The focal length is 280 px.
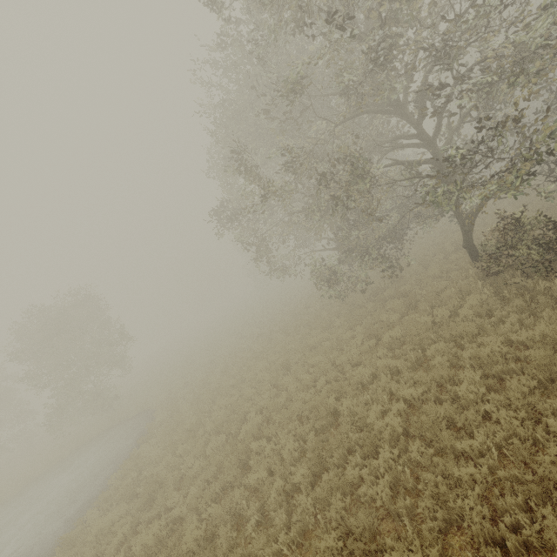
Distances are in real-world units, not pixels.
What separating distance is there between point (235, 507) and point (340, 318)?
1016 cm

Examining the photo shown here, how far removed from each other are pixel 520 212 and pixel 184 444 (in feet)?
49.3

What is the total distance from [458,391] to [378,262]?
927 cm

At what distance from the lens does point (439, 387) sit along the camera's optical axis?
756 centimetres

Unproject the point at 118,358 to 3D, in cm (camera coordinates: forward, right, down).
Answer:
(2438, -1398, 697)

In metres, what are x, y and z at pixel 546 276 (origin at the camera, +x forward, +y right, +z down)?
(8.91, 8.57, -0.07)

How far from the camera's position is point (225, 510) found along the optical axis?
6957mm

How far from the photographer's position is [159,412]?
1764 centimetres

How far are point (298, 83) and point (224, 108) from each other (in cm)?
946

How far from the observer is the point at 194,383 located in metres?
19.1

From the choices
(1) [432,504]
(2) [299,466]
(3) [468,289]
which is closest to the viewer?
(1) [432,504]

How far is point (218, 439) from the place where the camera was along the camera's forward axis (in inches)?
428

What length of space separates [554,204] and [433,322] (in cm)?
1101

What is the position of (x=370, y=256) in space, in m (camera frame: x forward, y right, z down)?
(15.53, 5.12, -1.24)

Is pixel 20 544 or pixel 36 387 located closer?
pixel 20 544

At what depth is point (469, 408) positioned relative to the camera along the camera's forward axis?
6074 mm

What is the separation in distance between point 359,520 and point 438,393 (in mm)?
3471

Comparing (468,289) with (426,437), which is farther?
(468,289)

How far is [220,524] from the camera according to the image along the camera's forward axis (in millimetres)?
6633

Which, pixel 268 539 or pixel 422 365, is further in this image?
pixel 422 365

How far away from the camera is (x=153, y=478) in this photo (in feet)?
34.4

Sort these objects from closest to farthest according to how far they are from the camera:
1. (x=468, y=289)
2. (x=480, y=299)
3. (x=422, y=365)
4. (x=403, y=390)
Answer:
(x=403, y=390) < (x=422, y=365) < (x=480, y=299) < (x=468, y=289)
